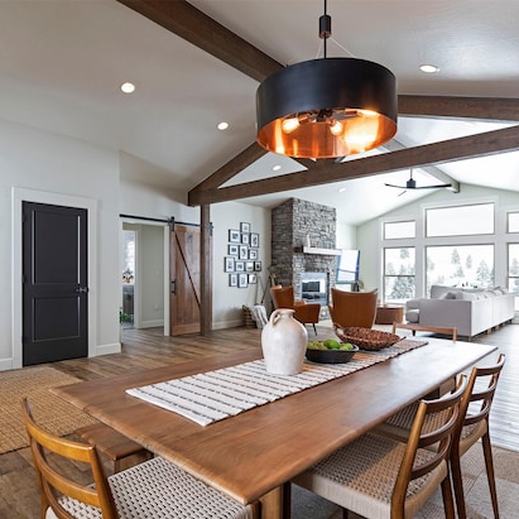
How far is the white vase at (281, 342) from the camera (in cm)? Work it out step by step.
Edges: (284, 308), (284, 376)
True size ~ 29.9 cm
Size in the image = 376 - 308 = 68 px
Focal length ~ 400 px
Distance = focal length * true size / size in the image = 400 * 29.9 / 68 = 175.9 cm
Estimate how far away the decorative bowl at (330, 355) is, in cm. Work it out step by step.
Edges: (305, 355), (353, 357)
True size ~ 24.0 cm
Size in the image = sqrt((353 - 305)**2 + (357 - 355)**2) = 48 px
Distance = focal length * true size / size in the image = 400 * 24.0 / 48 = 200.0 cm
